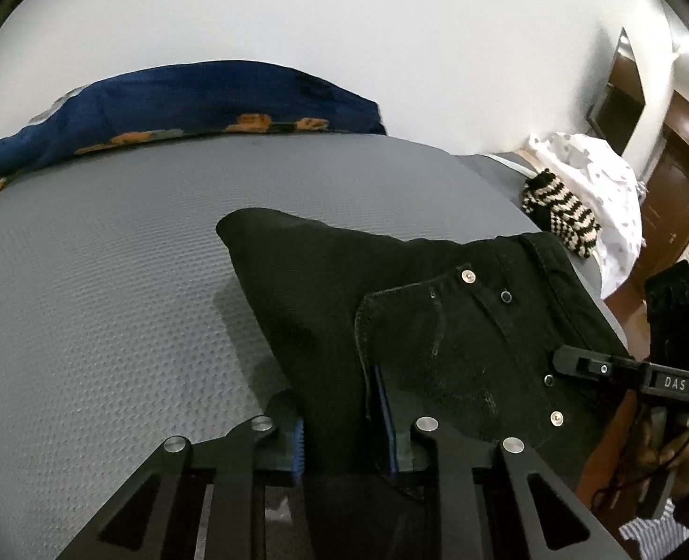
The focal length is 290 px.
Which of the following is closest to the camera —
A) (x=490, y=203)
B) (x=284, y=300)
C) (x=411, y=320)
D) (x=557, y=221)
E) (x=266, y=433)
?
(x=266, y=433)

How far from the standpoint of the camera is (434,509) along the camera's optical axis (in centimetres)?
4.6

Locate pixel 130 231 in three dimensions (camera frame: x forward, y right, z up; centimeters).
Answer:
(19.4, -18.1, 4.4)

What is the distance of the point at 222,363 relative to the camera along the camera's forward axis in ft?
0.480

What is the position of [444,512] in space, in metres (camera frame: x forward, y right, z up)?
(0.044, 0.021, -0.049)

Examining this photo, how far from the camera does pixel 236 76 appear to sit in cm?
32.3

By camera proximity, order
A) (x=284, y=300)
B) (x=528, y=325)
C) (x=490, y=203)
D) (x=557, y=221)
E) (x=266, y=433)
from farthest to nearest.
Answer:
(x=557, y=221), (x=490, y=203), (x=528, y=325), (x=284, y=300), (x=266, y=433)

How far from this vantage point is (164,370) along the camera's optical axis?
13.1 centimetres

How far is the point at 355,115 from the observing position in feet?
1.491

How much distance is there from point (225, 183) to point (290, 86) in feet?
0.732

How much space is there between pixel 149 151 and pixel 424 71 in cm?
56.1

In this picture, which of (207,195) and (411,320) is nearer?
(411,320)

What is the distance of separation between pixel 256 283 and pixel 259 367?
51 mm

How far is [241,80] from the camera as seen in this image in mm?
328

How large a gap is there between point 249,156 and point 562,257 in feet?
1.185

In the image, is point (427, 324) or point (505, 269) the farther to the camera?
point (505, 269)

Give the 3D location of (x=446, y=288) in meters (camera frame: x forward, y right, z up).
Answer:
(0.168, 0.062, -0.005)

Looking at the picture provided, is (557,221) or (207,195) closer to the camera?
(207,195)

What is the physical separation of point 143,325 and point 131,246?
0.081 metres

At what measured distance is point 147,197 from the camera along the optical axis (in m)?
0.230

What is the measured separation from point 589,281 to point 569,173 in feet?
1.402

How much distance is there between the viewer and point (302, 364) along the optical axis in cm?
11.4

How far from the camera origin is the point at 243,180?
287mm
